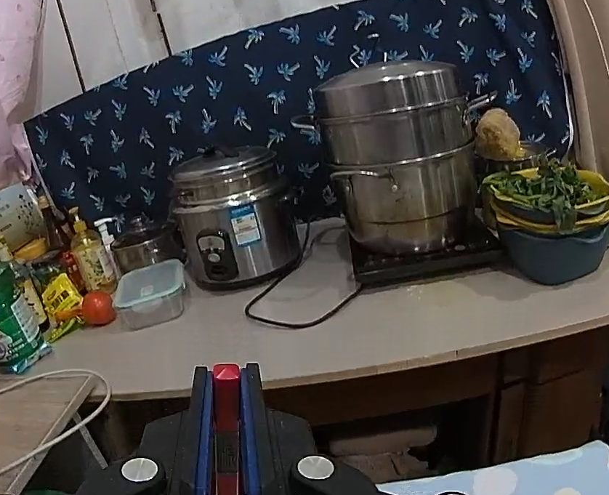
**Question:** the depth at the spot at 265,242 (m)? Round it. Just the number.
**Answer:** 0.90

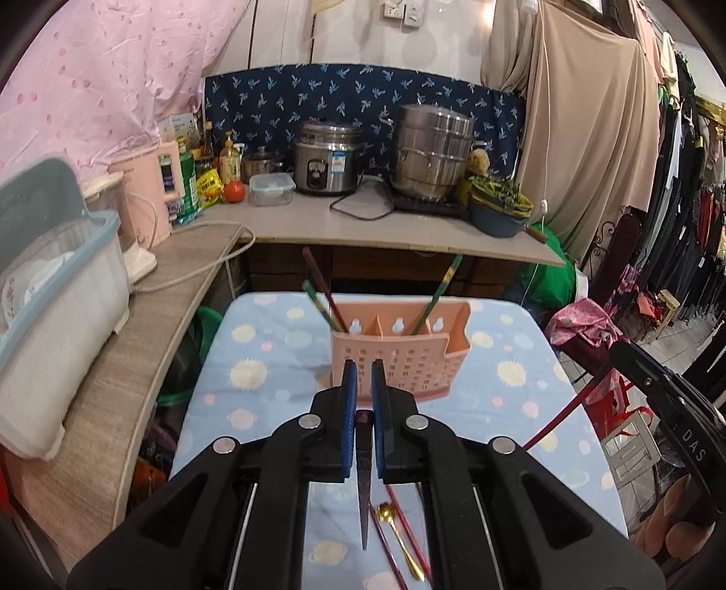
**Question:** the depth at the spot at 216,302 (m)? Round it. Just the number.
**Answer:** 0.77

